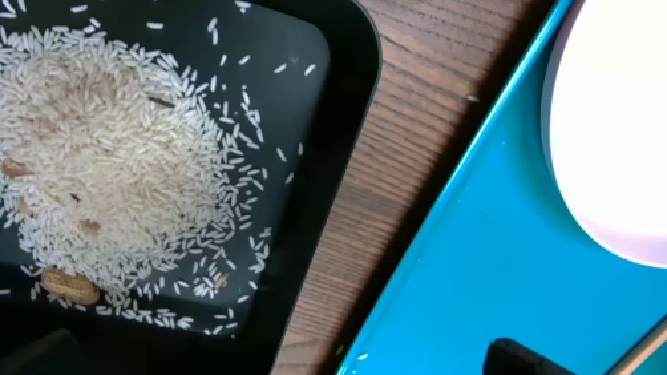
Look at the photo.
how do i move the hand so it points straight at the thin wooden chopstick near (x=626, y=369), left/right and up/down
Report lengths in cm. right 21.8 cm; down 14.3 cm
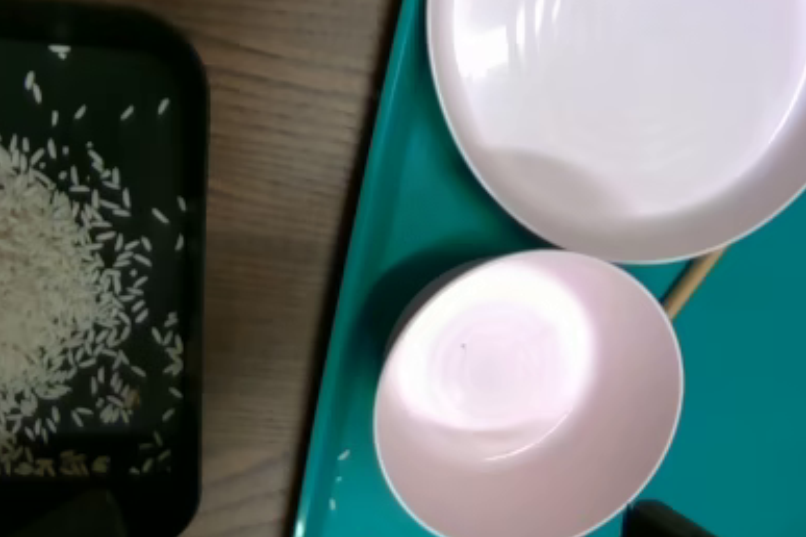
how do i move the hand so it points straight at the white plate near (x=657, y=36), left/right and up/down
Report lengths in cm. right 11.2 cm; up 4.4 cm
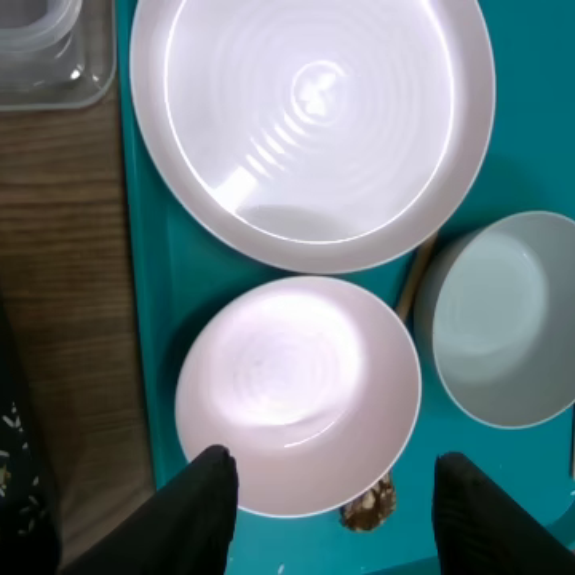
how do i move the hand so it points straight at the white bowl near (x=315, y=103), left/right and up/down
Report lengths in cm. left 1.1 cm; up 4.0 cm
